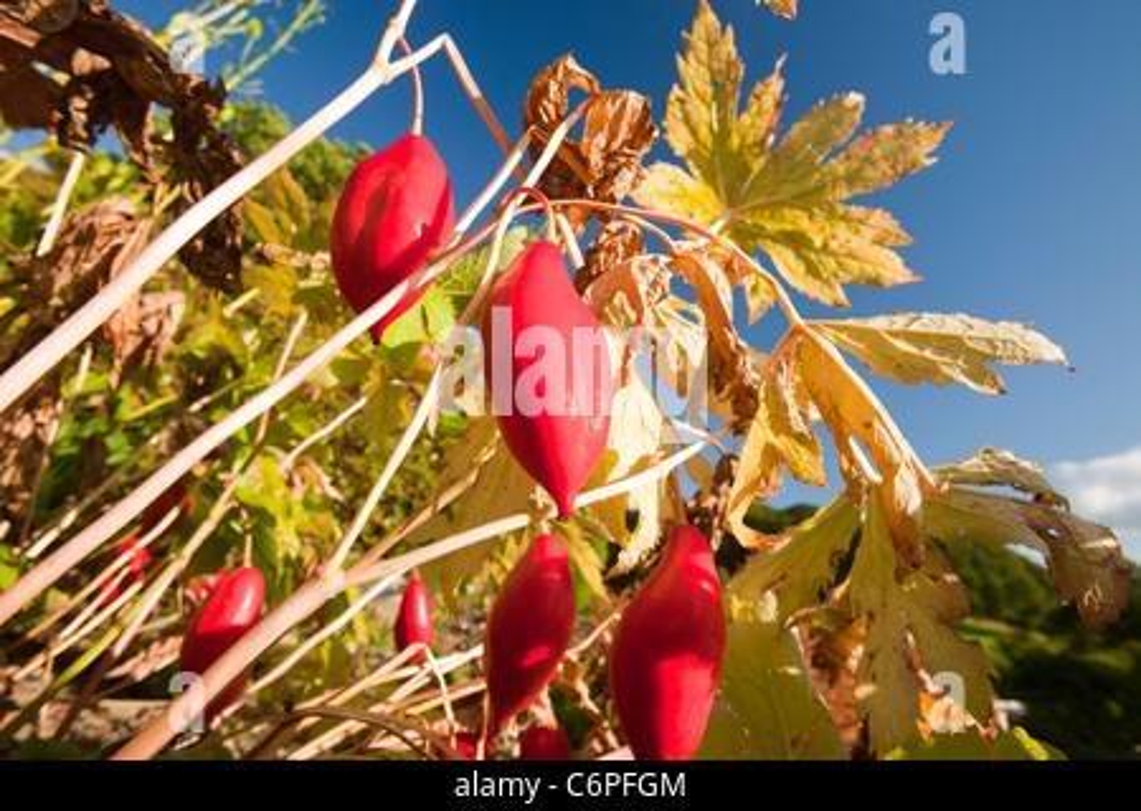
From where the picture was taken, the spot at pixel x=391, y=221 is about 18 cm away.
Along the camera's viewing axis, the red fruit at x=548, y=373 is 16 cm out.
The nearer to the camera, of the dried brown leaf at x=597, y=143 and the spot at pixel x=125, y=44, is the dried brown leaf at x=597, y=143.
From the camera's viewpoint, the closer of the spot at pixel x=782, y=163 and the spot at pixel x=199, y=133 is the spot at pixel x=199, y=133.
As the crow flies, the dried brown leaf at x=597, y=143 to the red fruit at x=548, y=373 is 9 cm.
